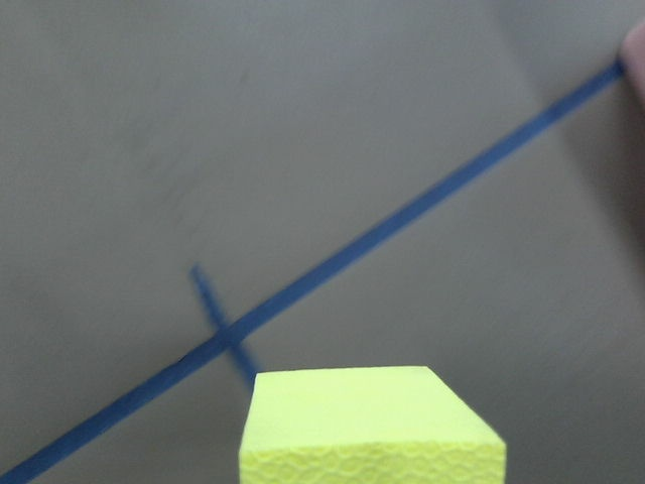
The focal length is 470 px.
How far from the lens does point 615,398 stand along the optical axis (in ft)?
0.880

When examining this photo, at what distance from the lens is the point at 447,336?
25.7 centimetres

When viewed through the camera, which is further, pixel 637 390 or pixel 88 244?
pixel 637 390

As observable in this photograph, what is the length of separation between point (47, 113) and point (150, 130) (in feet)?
0.168

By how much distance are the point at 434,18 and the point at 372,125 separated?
3.00 inches

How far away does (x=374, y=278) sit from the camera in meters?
0.254

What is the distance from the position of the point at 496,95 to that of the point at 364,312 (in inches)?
5.86

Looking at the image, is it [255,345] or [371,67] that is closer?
[255,345]

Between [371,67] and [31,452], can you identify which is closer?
[31,452]

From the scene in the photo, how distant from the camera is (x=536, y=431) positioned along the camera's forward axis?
26.0cm

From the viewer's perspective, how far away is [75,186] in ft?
0.777

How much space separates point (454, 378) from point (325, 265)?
0.094 m

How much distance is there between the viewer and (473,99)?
273mm

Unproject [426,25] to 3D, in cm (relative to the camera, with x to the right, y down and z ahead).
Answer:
(6.0, -12.7, 27.2)

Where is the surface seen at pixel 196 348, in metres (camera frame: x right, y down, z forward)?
(-0.064, 0.052, 0.237)

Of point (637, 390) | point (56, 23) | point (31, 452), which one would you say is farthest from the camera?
point (637, 390)

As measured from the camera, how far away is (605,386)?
26.8 centimetres

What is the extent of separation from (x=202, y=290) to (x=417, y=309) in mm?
115

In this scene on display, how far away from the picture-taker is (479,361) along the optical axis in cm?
25.9

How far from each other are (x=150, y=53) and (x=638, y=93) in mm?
290

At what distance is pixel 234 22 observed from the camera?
25.7 centimetres

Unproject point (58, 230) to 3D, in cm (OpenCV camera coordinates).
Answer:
(-13.2, -0.7, 23.4)

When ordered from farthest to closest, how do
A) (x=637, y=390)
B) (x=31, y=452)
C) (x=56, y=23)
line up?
(x=637, y=390), (x=56, y=23), (x=31, y=452)
